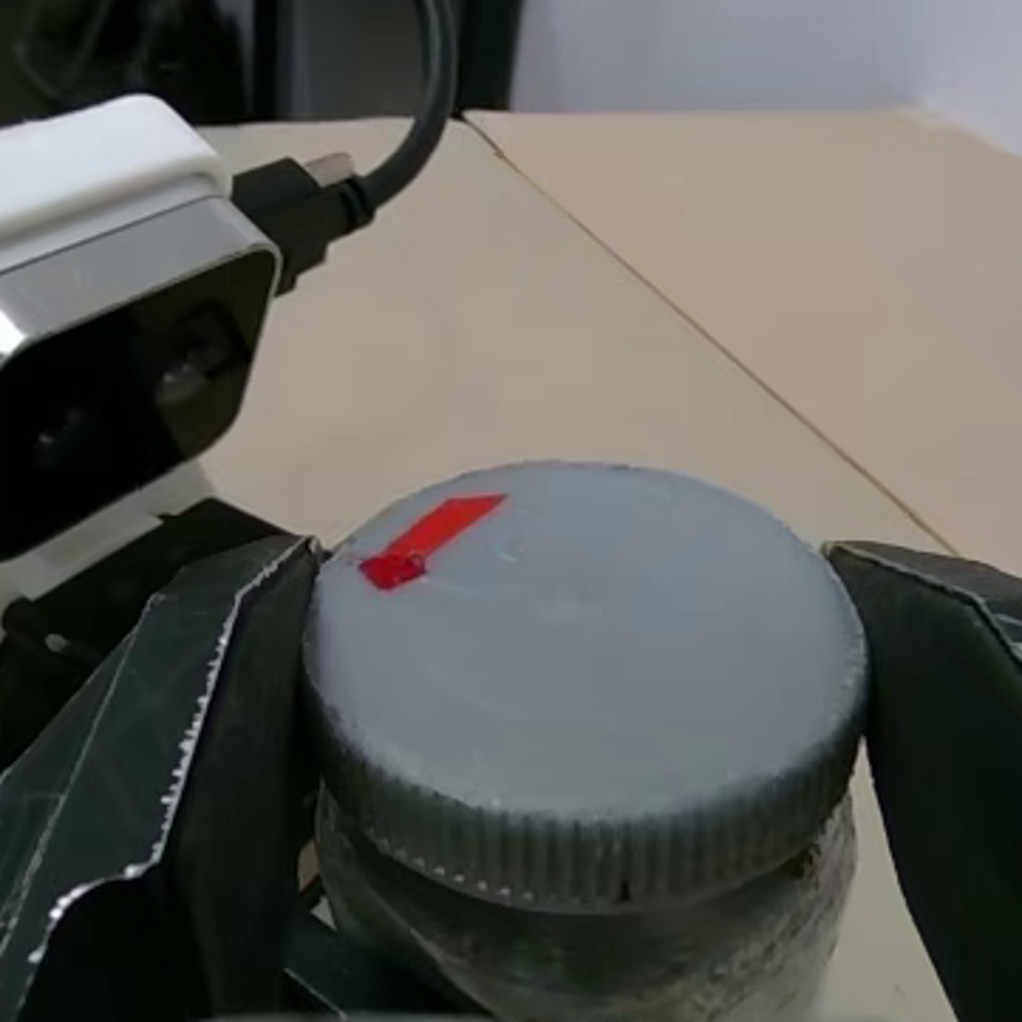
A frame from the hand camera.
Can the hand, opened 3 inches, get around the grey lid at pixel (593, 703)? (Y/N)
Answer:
Y
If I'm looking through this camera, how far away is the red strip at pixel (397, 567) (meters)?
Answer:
0.099 meters
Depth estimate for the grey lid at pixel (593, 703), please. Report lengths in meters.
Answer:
0.084 meters
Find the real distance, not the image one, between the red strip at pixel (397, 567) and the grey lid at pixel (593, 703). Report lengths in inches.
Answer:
0.9 inches
